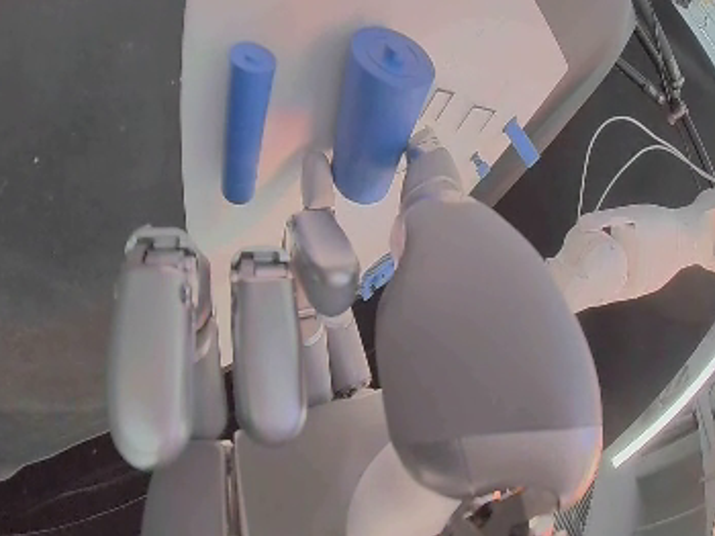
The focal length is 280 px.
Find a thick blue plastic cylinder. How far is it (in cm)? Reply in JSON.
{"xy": [252, 68], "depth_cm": 6.8}
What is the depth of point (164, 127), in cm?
7.6
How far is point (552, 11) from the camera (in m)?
0.159
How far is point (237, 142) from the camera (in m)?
0.083
